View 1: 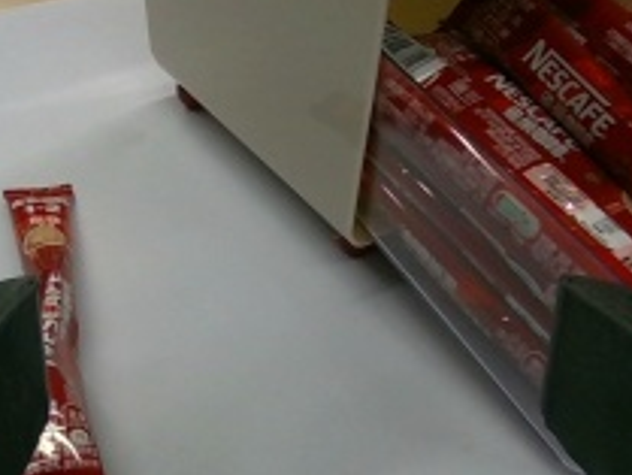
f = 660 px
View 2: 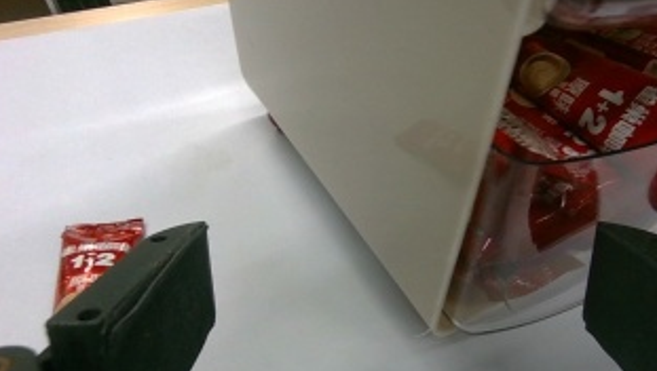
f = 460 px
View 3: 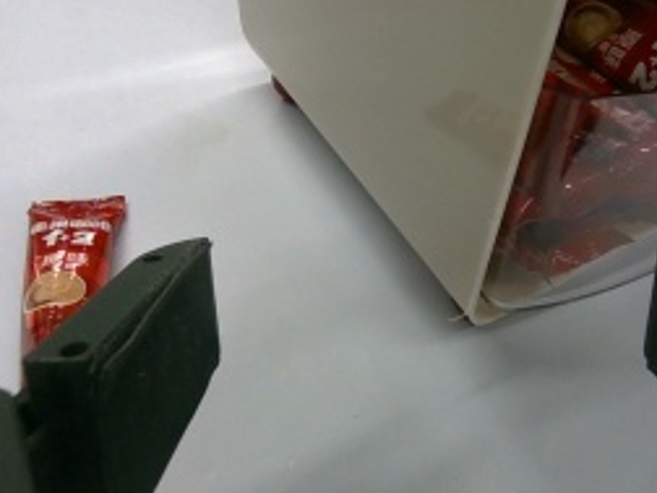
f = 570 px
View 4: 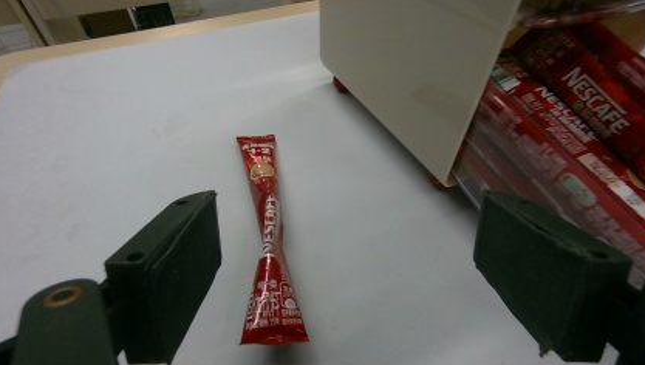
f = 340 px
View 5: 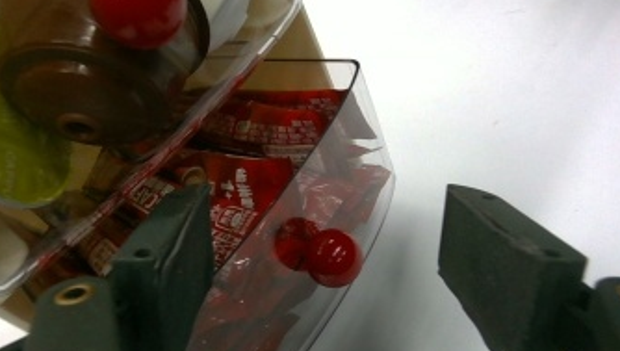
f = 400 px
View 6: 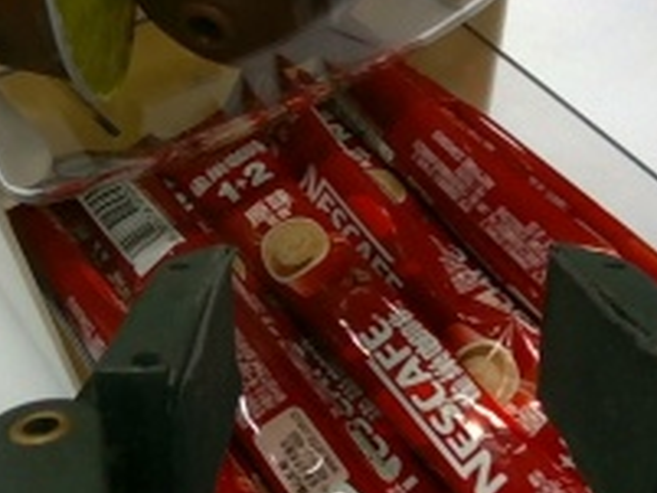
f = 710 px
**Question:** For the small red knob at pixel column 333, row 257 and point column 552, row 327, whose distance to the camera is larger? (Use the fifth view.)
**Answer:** The small red knob at pixel column 333, row 257.

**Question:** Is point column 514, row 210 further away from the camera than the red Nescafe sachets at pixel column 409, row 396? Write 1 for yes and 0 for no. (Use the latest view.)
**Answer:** 1

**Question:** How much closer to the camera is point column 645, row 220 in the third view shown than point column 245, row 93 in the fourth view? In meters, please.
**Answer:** 0.147 m.

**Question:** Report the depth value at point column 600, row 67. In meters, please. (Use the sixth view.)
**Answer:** Roughly 0.318 m.

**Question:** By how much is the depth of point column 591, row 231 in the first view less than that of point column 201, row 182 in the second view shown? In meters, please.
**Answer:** 0.037 m.

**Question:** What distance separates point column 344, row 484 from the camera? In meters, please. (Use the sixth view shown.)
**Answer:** Roughly 0.123 m.

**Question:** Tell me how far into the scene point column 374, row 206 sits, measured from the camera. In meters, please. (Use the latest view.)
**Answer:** Roughly 0.156 m.

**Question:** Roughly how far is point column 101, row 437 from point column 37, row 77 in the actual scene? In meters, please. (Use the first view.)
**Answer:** Roughly 0.225 m.

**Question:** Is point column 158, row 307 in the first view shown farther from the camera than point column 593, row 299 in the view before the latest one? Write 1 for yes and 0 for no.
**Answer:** 1

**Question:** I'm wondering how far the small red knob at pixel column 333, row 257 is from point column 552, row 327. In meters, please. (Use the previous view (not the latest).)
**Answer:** Roughly 0.052 m.

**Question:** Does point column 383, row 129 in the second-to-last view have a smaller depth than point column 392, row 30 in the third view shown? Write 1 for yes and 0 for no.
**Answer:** 0

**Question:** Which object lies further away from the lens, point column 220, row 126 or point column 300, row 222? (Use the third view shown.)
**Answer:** Point column 220, row 126.

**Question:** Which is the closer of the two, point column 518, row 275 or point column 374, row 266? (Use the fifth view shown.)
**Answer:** Point column 518, row 275.

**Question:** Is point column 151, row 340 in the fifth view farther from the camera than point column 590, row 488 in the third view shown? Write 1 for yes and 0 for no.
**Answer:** 0

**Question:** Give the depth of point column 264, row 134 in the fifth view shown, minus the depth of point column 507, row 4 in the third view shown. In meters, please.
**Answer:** 0.065 m.

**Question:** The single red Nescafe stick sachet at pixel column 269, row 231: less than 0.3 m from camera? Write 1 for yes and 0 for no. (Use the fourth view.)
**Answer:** 1

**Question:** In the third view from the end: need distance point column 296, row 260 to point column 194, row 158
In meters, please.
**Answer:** Roughly 0.106 m.

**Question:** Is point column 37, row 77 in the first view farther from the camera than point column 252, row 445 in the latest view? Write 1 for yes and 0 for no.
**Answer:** 1

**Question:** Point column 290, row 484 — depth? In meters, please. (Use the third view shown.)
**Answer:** Roughly 0.128 m.

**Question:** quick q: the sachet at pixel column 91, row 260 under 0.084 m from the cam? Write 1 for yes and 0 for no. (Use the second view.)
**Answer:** 0

